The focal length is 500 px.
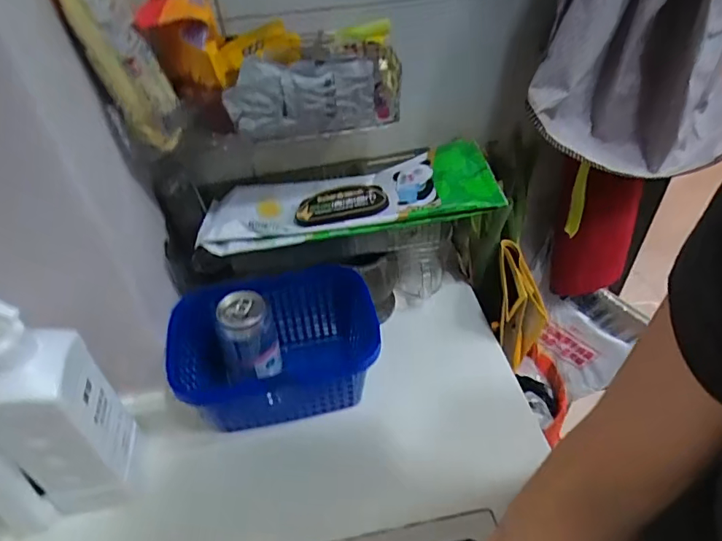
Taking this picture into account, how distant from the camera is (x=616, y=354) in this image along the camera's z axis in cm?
90.8

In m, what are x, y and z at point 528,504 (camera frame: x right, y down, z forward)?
(0.114, 0.159, 0.341)

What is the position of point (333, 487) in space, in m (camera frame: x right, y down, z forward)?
(-0.032, 0.255, 0.590)

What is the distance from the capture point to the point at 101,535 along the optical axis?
53.6 cm

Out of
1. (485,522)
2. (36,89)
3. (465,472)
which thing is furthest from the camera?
(465,472)

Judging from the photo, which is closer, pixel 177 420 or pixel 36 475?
pixel 36 475

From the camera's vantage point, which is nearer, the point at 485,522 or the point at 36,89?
the point at 36,89

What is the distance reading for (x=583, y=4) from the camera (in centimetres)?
50.8

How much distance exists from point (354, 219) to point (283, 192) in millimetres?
113

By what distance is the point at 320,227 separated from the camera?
0.572 m

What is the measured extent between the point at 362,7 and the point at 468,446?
0.535 meters

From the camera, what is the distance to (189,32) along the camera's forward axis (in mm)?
416

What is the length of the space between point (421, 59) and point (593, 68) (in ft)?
0.772

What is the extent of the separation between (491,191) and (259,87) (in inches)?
11.23

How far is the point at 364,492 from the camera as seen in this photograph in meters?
0.595

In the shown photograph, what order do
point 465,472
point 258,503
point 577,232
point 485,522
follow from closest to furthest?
1. point 485,522
2. point 258,503
3. point 465,472
4. point 577,232

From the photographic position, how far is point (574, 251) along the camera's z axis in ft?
2.529

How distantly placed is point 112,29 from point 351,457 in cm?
50.8

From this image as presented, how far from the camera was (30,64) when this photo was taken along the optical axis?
0.425 metres

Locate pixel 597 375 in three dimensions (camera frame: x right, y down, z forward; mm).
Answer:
(448, 198, 952)

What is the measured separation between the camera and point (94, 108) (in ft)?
1.487

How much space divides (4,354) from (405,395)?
449 millimetres

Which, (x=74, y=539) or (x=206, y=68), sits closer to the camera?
(x=206, y=68)
